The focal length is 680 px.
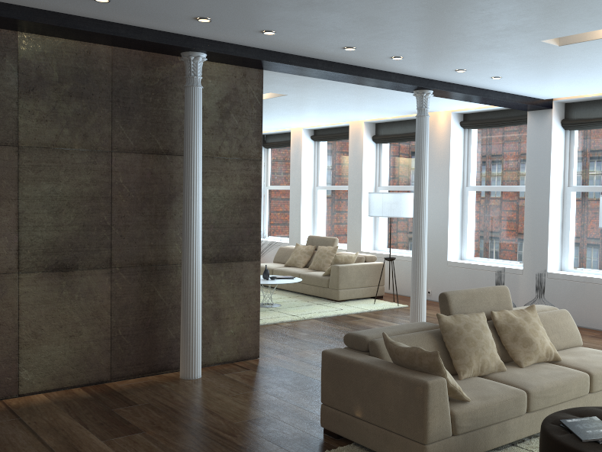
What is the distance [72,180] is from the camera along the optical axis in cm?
570

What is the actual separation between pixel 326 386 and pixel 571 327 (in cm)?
249

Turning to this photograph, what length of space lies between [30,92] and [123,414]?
104 inches

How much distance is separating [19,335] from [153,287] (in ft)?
3.87

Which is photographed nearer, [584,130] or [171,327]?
[171,327]

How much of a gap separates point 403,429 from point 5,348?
3270mm

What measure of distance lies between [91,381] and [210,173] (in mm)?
2132

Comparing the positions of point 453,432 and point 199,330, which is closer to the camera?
point 453,432

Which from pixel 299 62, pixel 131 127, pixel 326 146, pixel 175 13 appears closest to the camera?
pixel 175 13

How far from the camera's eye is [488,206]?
1031 centimetres

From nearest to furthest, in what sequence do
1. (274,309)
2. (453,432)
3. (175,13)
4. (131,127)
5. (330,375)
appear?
(453,432)
(330,375)
(175,13)
(131,127)
(274,309)

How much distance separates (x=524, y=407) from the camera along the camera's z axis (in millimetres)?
4478

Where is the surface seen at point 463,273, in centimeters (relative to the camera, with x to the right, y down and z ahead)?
(250, 73, 1030)

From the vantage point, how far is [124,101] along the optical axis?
5.94 metres

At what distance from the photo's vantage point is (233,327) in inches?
263

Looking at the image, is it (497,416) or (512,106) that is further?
(512,106)

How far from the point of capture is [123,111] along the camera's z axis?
19.4ft

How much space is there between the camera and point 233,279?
263 inches

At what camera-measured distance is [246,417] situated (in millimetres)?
5069

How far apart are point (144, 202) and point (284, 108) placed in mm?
4756

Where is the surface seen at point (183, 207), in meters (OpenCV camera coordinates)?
(-1.05, -0.17, 6.08)

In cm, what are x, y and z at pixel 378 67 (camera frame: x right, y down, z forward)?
(81, -164, 698)

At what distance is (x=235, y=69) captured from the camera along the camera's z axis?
657 centimetres
